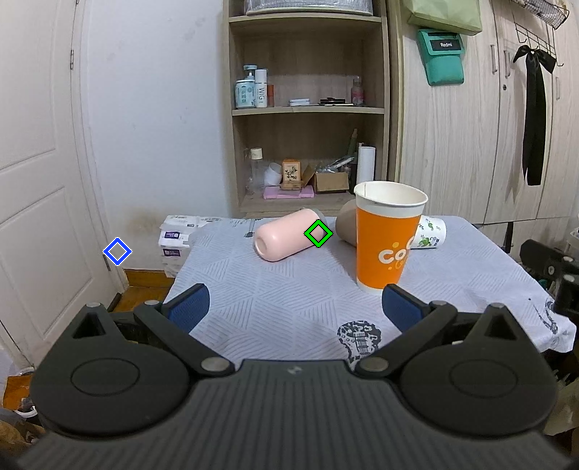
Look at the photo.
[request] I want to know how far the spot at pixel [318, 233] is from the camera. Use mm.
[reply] I'd say 439 millimetres.
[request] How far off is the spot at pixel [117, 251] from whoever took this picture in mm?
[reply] Close to 1348 millimetres.
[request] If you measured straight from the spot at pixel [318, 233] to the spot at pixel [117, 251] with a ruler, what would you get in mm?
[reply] 1419 millimetres or so.
